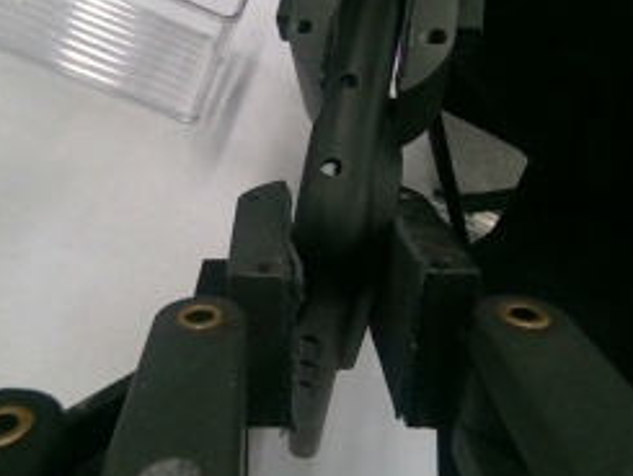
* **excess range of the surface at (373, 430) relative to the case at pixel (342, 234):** 0.17 m.
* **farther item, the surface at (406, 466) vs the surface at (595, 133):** The surface at (595, 133).
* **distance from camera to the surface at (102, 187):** 0.27 m.
